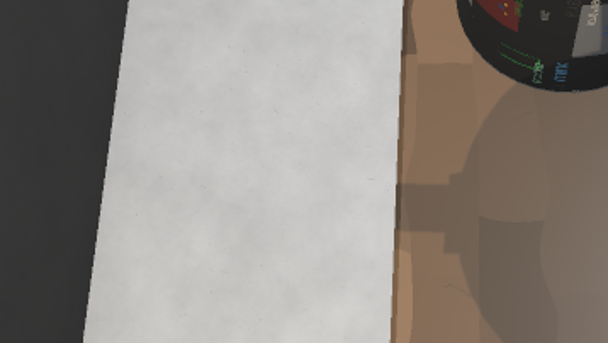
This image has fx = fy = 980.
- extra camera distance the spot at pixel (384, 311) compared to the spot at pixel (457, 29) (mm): 598
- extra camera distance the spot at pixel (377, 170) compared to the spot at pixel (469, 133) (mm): 671
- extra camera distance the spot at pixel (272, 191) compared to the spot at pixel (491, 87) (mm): 675
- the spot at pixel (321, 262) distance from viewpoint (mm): 962
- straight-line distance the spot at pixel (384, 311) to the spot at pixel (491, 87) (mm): 630
